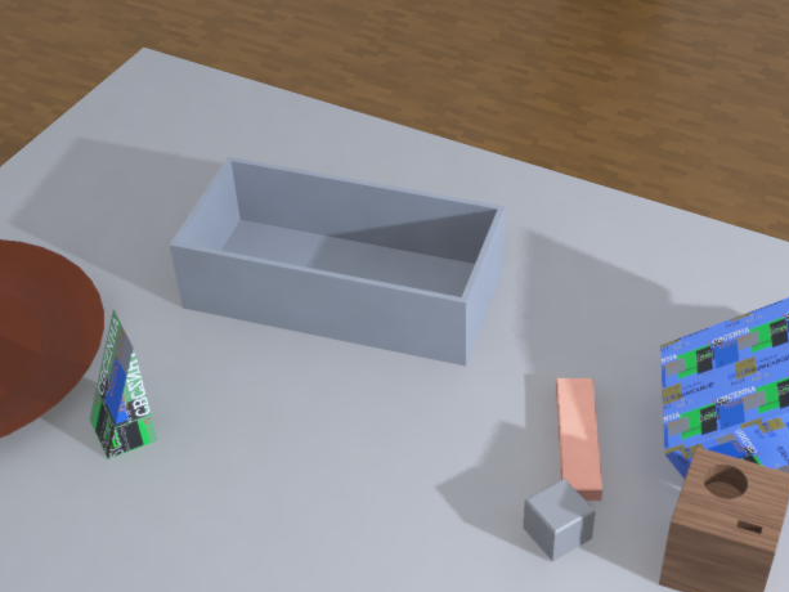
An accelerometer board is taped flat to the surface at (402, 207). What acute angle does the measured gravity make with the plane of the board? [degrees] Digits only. 0
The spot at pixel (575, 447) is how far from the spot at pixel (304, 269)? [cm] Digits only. 23
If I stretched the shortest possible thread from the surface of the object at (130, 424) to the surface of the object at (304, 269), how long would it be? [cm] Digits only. 10
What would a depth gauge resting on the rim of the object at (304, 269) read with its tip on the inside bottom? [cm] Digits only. 6
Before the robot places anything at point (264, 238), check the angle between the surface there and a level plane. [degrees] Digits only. 0
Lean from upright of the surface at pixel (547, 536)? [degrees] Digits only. 1
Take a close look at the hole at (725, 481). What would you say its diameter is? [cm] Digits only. 3
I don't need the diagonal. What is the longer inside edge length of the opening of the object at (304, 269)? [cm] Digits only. 22
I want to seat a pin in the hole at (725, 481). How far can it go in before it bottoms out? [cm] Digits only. 2
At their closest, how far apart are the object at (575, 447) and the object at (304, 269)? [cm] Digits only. 7
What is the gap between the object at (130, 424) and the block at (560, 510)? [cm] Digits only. 26
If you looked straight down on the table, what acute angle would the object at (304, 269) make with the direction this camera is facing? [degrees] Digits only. 70
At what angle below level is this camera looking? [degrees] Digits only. 43
